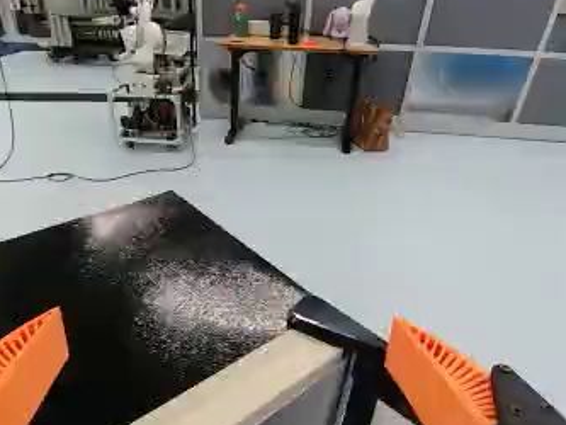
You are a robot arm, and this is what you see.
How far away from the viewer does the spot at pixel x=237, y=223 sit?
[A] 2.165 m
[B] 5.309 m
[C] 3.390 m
A
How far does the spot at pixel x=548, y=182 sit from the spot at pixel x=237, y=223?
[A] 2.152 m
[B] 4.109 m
A
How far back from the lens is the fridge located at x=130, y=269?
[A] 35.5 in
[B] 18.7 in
B
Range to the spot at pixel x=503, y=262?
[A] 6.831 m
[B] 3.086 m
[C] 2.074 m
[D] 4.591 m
C
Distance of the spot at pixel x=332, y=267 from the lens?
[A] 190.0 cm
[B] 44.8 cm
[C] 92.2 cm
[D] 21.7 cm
A
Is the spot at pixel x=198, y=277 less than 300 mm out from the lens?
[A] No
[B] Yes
A
